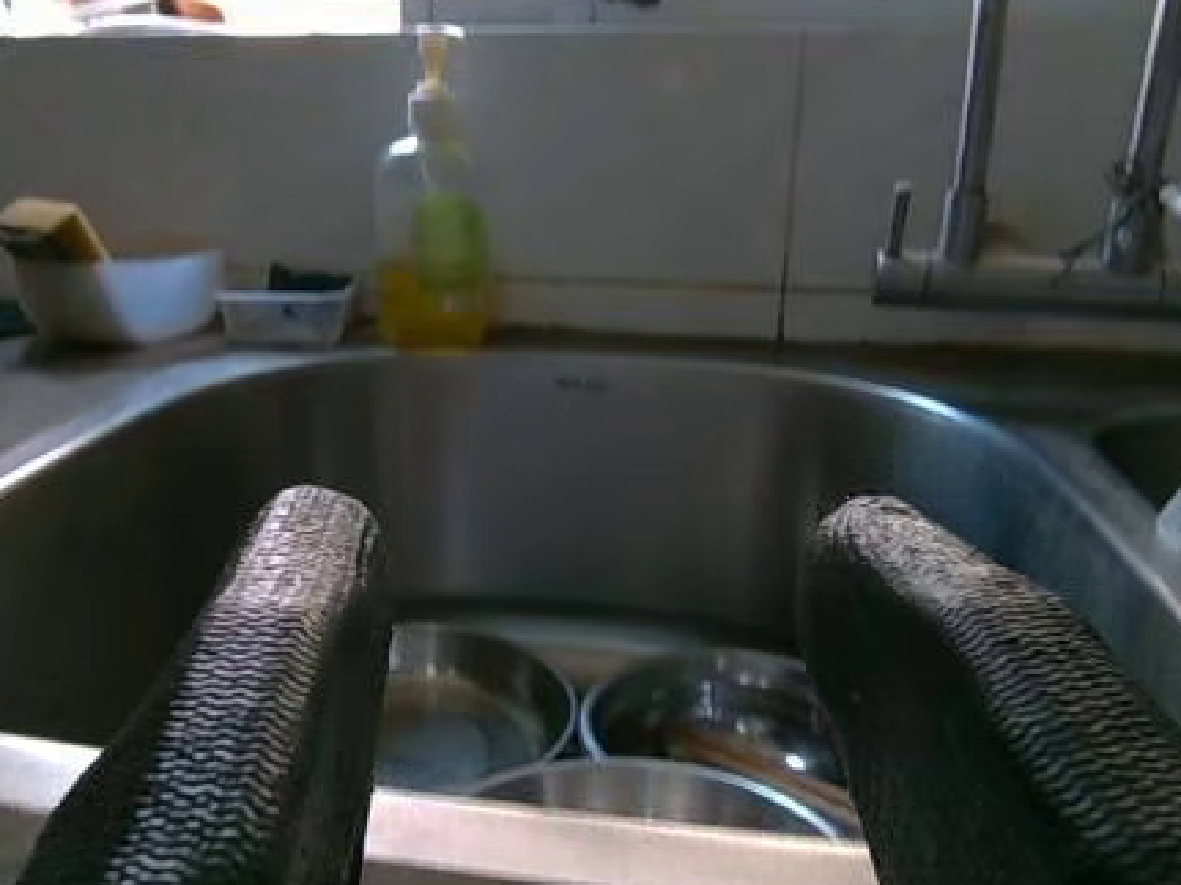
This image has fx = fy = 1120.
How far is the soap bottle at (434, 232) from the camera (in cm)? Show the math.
Real size ≈ 18.9 cm
Opposite edges: (434, 26), (434, 349)
Apparent size = 349 − 26 = 323 px
Distance = focal length × real size ÷ apparent size = 1120 × 18.9 ÷ 323 = 65.5 cm
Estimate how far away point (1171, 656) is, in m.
0.355
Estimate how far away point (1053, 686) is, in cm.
6.8
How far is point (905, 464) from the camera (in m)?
0.588
